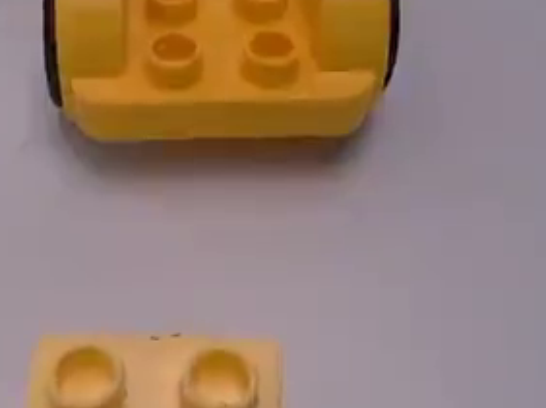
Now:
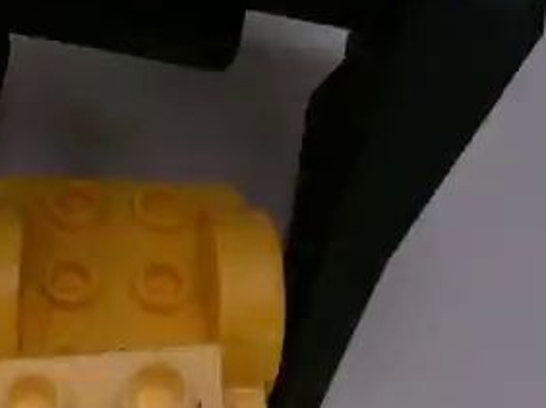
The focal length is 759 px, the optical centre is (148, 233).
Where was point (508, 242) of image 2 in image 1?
out of view
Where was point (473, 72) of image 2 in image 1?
moved
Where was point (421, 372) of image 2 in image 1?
out of view
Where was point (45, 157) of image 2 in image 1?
out of view
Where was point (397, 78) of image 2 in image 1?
out of view
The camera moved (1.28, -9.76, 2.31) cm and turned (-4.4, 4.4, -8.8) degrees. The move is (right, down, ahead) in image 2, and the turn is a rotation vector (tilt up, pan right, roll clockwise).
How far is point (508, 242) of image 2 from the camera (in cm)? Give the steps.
Same point in image 1: out of view, so can't triangulate
Depth ≈ 17.3 cm
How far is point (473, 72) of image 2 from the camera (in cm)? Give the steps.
Same point in image 1: it moved, so can't triangulate
Depth ≈ 11.0 cm
